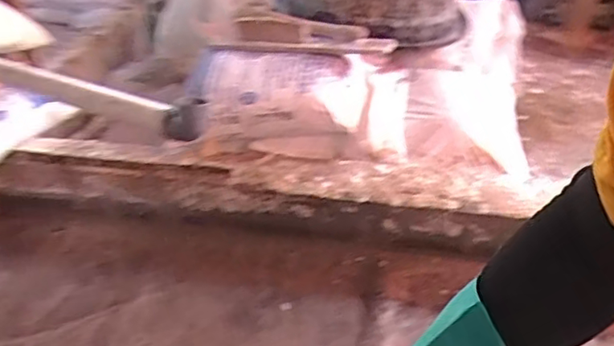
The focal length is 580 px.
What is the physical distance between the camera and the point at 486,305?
18.30 inches

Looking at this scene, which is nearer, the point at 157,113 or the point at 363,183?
the point at 157,113

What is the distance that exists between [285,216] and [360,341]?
39.7cm

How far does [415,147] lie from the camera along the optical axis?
1.619 m

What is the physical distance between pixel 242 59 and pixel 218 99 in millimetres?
162

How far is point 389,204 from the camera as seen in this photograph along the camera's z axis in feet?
4.957

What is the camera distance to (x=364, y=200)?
152.9cm

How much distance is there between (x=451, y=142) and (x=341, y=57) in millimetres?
392

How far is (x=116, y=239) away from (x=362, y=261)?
2.359 feet

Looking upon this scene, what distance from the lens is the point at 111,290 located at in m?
1.707

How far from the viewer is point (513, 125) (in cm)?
194.4

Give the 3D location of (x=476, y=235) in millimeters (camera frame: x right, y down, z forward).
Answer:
(443, 163, 1524)

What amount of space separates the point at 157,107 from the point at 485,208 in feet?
2.776

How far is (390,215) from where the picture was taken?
153.0cm

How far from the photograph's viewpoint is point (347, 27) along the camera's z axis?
1.705 meters

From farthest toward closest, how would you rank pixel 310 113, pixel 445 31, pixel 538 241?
1. pixel 445 31
2. pixel 310 113
3. pixel 538 241

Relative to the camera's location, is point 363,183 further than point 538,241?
Yes

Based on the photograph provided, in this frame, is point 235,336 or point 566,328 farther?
point 235,336

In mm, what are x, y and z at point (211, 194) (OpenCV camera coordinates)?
(-260, 58, 1588)

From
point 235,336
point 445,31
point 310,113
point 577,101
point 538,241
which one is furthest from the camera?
point 577,101

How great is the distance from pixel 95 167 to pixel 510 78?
1.400 metres

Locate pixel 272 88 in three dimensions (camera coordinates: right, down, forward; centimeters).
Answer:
(-9.7, -23.4, 162.1)

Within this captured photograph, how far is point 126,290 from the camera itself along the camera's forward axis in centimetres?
170.5
